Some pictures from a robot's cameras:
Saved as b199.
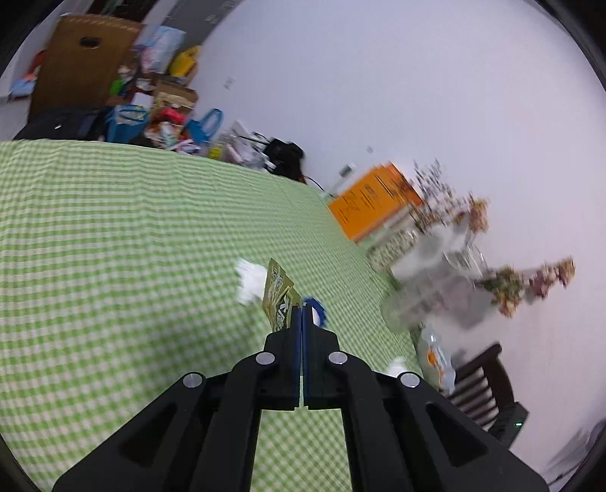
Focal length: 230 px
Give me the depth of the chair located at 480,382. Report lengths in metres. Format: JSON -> {"result_m": 0.483}
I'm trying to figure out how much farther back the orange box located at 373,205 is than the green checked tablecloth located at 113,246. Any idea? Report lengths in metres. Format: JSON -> {"result_m": 0.473}
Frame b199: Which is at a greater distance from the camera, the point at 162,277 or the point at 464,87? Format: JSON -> {"result": "point at 464,87"}
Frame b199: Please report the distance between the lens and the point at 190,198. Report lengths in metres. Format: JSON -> {"result_m": 0.334}
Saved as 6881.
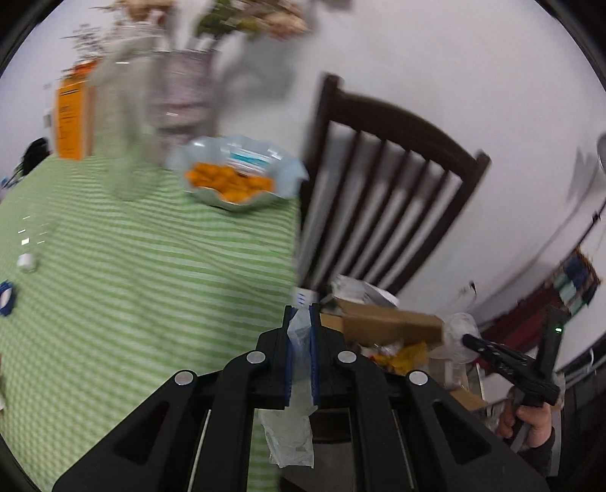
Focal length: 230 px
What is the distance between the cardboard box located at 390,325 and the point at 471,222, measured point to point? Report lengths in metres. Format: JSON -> {"result_m": 0.509}
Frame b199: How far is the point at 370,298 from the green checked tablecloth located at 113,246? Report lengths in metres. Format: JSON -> {"result_m": 0.537}
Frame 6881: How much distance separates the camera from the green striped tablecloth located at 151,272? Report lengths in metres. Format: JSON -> {"result_m": 0.239}
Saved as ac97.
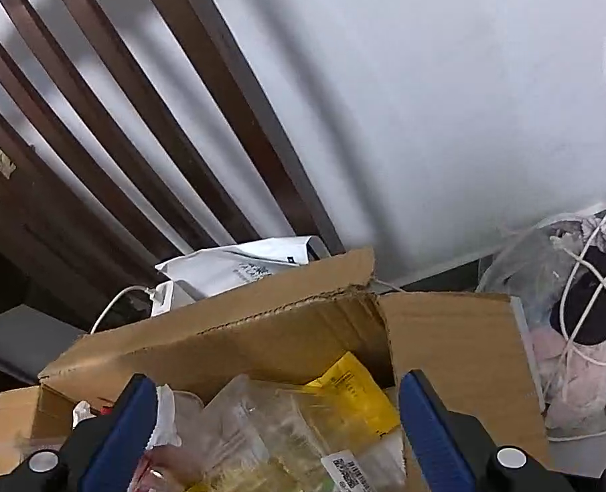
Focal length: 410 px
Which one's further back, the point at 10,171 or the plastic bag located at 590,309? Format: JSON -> {"result": "plastic bag located at 590,309"}
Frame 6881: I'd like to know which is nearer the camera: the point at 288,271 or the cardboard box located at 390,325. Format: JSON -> {"result": "point at 288,271"}
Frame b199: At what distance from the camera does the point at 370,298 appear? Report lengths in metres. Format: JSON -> {"result_m": 0.557}
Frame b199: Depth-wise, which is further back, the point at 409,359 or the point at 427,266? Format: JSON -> {"result": "point at 427,266"}
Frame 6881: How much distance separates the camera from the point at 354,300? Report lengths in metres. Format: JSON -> {"result_m": 0.652}
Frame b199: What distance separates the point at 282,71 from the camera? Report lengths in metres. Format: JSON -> {"result_m": 0.977}
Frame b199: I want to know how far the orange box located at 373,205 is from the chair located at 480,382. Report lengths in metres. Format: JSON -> {"result_m": 0.680}
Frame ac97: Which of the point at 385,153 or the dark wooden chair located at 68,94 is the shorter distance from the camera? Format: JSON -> {"result": "dark wooden chair located at 68,94"}
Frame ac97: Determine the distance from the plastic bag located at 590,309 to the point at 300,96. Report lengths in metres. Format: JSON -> {"result_m": 0.573}
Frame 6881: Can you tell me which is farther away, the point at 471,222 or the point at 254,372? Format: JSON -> {"result": "point at 471,222"}
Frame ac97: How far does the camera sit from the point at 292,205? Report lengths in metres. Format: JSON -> {"result_m": 0.401}
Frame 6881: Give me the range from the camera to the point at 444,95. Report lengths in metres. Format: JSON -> {"result_m": 0.367}
